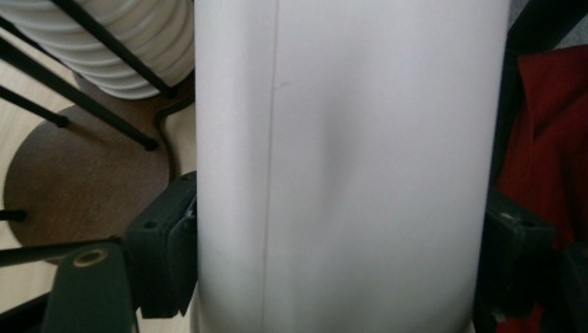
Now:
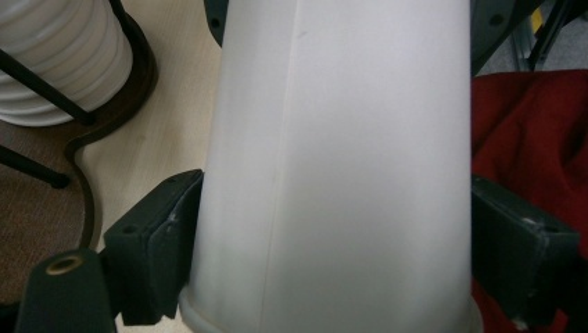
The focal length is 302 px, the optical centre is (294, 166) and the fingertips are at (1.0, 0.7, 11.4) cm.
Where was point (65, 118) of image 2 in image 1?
[154, 92]
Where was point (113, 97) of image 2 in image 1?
[188, 75]
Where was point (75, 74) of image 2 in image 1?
[162, 56]
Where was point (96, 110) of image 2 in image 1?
[176, 85]
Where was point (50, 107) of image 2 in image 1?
[144, 83]
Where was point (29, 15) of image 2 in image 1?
[135, 10]
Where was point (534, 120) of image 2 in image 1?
out of view
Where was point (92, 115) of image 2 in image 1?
[173, 90]
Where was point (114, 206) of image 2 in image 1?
[190, 167]
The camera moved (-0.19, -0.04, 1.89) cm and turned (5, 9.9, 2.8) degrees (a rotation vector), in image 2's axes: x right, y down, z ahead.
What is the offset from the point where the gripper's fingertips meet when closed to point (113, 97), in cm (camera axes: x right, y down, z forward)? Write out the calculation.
Match in image 1: (188, 75)
Lens distortion: small, but the parallax is too slight for a reliable depth
Depth by eye ≈ 18.0 cm
Right of the camera = (x − centre x) × depth / focal length = (113 − 294) × 18.0 / 302 = -10.8 cm
Down from the camera = (y − centre y) × depth / focal length = (97 − 166) × 18.0 / 302 = -4.1 cm
Offset = (right, down, depth) − fingertips = (-10.8, -4.1, 18.0) − (1.0, 0.7, 11.4) = (-11.8, -4.8, 6.6) cm
Is that point where the fingertips would close? no
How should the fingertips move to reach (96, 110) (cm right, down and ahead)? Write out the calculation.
Match in image 1: (176, 85)
Lens distortion: small, but the parallax is too slight for a reliable depth
Depth by eye ≈ 17.5 cm
Right of the camera = (x − centre x) × depth / focal length = (96 − 294) × 17.5 / 302 = -11.5 cm
Down from the camera = (y − centre y) × depth / focal length = (110 − 166) × 17.5 / 302 = -3.2 cm
Offset = (right, down, depth) − fingertips = (-11.5, -3.2, 17.5) − (1.0, 0.7, 11.4) = (-12.5, -3.9, 6.1) cm
Is that point where the fingertips would close? no
